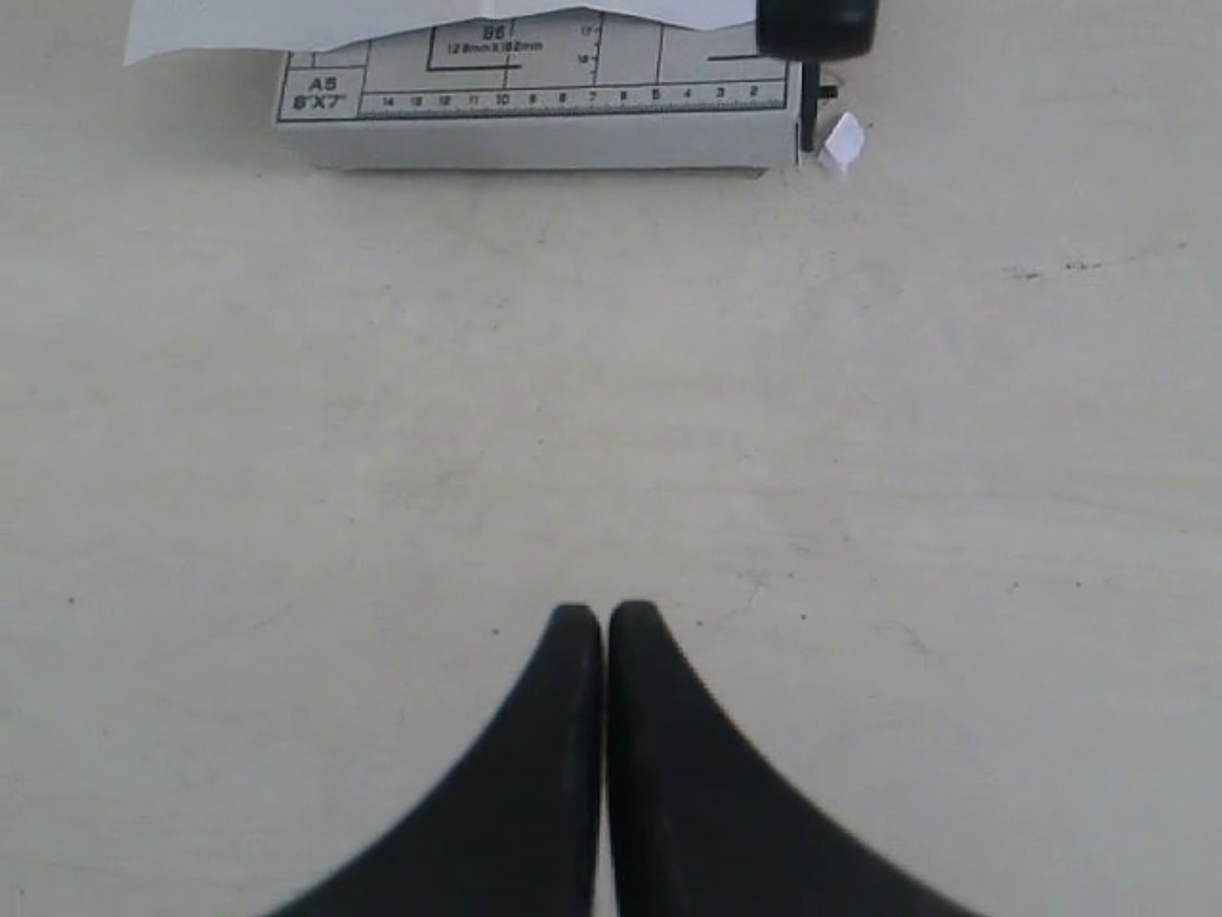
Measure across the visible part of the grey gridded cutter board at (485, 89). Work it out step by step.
Actual span: about 17.5 cm
Edge pixels: (281, 89), (799, 89)
Span in the image = 799 - 281 = 518 px
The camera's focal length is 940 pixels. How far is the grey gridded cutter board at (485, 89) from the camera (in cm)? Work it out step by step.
Depth = focal length * actual span / span in the image = 940 * 17.5 / 518 = 31.8 cm
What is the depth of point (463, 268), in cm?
34.0
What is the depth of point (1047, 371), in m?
0.287
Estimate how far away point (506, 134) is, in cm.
31.3
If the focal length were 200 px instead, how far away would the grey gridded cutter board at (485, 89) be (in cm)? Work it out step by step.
Depth = focal length * actual span / span in the image = 200 * 17.5 / 518 = 6.8 cm
